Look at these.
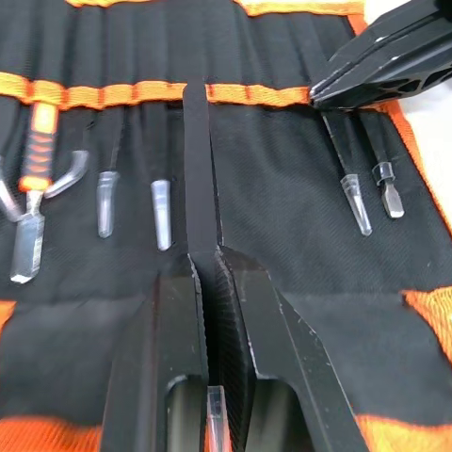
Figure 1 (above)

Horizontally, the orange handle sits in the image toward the left.
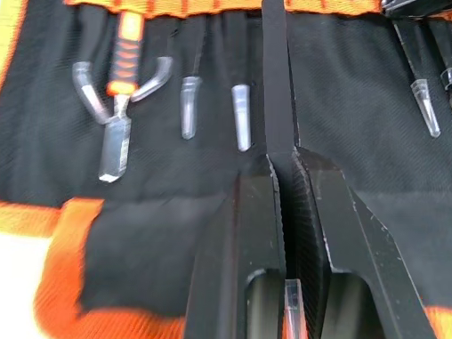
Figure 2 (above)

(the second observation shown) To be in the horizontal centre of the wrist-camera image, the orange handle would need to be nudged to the right.
